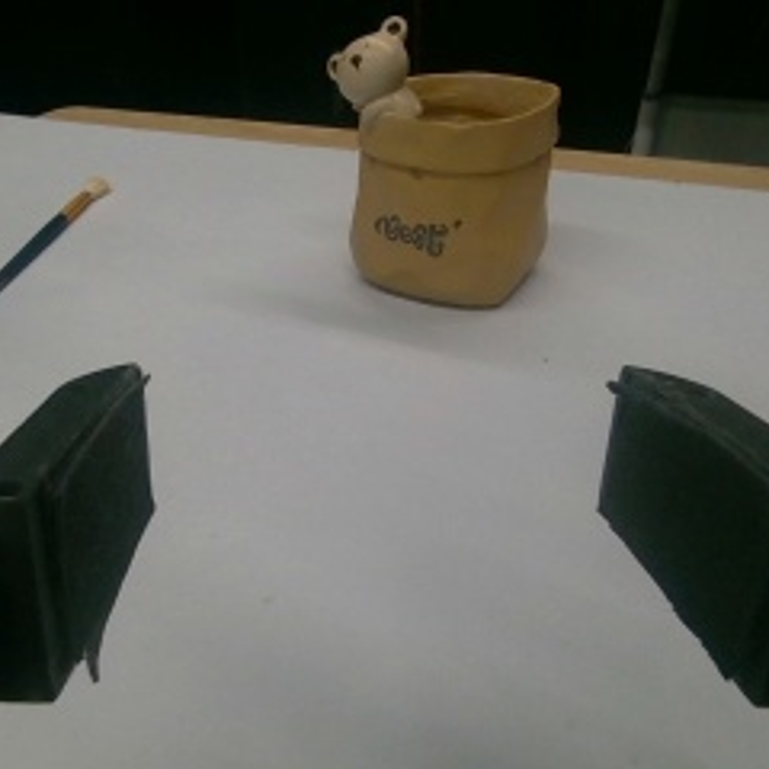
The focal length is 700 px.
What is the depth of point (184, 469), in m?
0.230
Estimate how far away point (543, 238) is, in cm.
29.5
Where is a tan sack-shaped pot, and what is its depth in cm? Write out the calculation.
Location: (450, 213)
Endpoints: (359, 178), (544, 196)
Apparent span = √((544 − 359)² + (196 − 178)²) = 186 px
Real span ≈ 7.3 cm
Distance = focal length × real span ÷ apparent span = 700 × 7.3 ÷ 186 = 27.5 cm
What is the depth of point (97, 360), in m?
0.289
